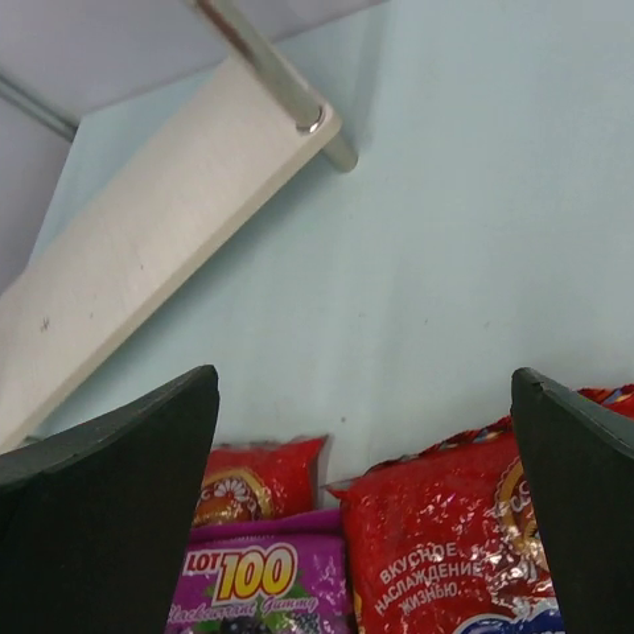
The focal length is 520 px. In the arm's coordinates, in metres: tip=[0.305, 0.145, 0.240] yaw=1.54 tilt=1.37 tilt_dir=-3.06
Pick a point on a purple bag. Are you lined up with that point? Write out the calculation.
Purple bag: pixel (256, 577)
Spot straight below the gripper: (538, 481)
Error right in the image: about -0.157 m
Error up in the image: about -0.055 m
Image right, in the arm's axes = (cos(yaw), sin(yaw)) = (cos(1.54), sin(1.54)) = (0.031, 1.000)
Image up, in the arm's axes = (-sin(yaw), cos(yaw)) = (-1.000, 0.031)
Move = error right * image right + error up * image up = -0.157 * (0.031, 1.000) + (-0.055) * (-1.000, 0.031) = (0.050, -0.159) m
Target = tip + move = (0.305, 0.145) + (0.050, -0.159) = (0.355, -0.014) m
Distance to move = sqrt(0.050^2 + (-0.159)^2) = 0.167 m
Lined up (within 0.02 m)? 0.167 >= 0.02, so no
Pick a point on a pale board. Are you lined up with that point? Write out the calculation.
Pale board: pixel (230, 148)
Spot straight below the gripper: (538, 481)
Error right in the image: about -0.224 m
Error up in the image: about 0.310 m
Image right, in the arm's axes = (cos(yaw), sin(yaw)) = (cos(1.54), sin(1.54)) = (0.031, 1.000)
Image up, in the arm's axes = (-sin(yaw), cos(yaw)) = (-1.000, 0.031)
Move = error right * image right + error up * image up = -0.224 * (0.031, 1.000) + 0.310 * (-1.000, 0.031) = (-0.317, -0.214) m
Target = tip + move = (0.305, 0.145) + (-0.317, -0.214) = (-0.012, -0.069) m
Distance to move = sqrt((-0.317)^2 + (-0.214)^2) = 0.382 m
Lined up (within 0.02 m)? 0.382 >= 0.02, so no
